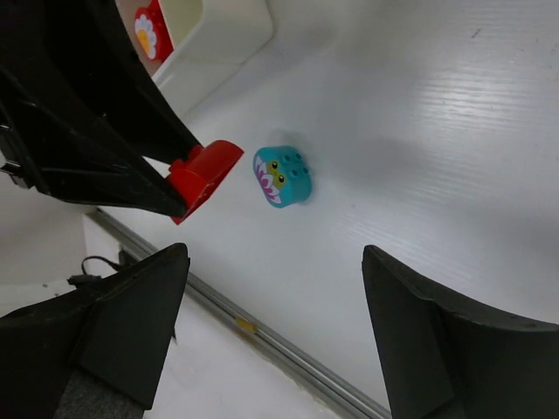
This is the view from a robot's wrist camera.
between the spot at x=307, y=140 and the red lego seen at x=204, y=175 which is further from camera
Answer: spot at x=307, y=140
Find the difference in distance from the camera, the spot at x=77, y=282 versus the spot at x=134, y=274. In centimeters, please. A rough figure will do. Leave out the unit.
Answer: 43
How far would I have to move to get from the spot at x=91, y=244 to the spot at x=134, y=274 in a straight line (centimeters)? A rough figure will do. Leave out the unit.
Answer: 83
How far does the spot at x=57, y=390 lie from the point of view of this shot (centimeters)? A rough figure will do. Leave out the unit.
Answer: 7
In this picture, how far from the camera is the spot at x=91, y=244 (centimeters)? A rough figure will do. Leave out the unit.
Answer: 82
Which is closer: the spot at x=473, y=284, the spot at x=148, y=387?
Answer: spot at x=148, y=387
Tell me how far it is between the spot at x=57, y=390 and the red lego seen at x=204, y=175. In centimeters, please. A rough figure will do. Leave out the unit.
Answer: 12
